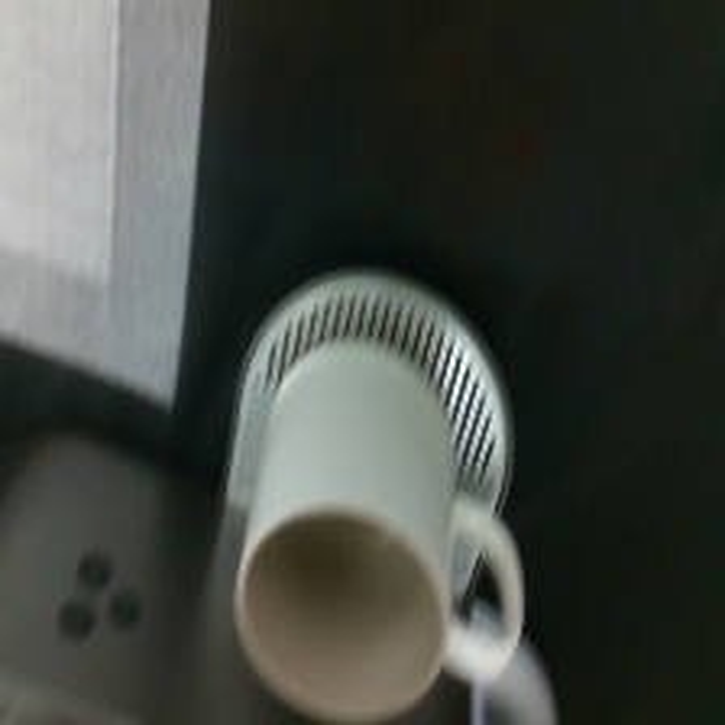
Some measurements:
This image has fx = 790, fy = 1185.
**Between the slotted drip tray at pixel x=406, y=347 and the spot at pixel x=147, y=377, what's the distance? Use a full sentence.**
The spot at pixel x=147, y=377 lies at a distance from the slotted drip tray at pixel x=406, y=347 of about 15.4 centimeters.

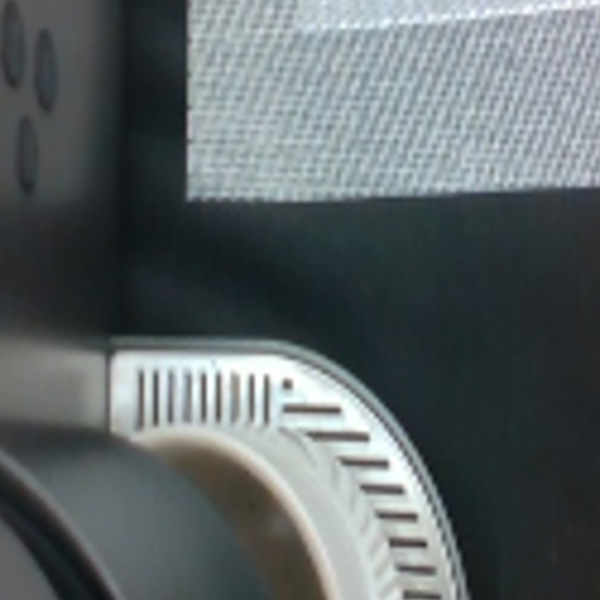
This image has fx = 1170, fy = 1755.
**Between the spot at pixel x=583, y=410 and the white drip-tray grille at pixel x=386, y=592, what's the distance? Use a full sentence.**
The white drip-tray grille at pixel x=386, y=592 lies at a distance from the spot at pixel x=583, y=410 of about 8.2 centimeters.

